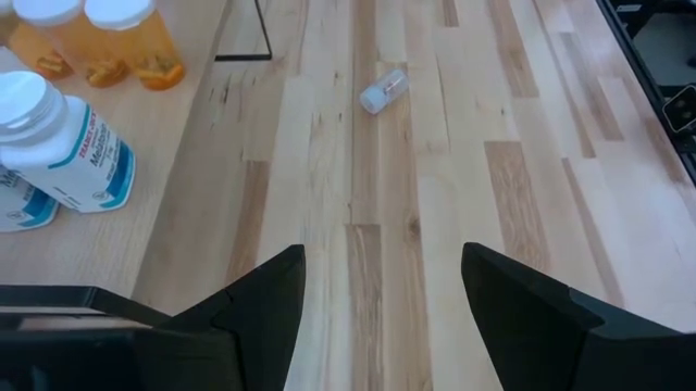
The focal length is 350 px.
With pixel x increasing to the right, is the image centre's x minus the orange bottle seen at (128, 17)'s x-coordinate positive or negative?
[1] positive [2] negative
[1]
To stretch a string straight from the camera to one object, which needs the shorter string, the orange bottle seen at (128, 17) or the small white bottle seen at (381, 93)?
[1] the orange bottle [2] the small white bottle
[1]
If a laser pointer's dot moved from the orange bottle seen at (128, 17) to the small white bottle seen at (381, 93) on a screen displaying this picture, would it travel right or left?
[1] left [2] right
[2]
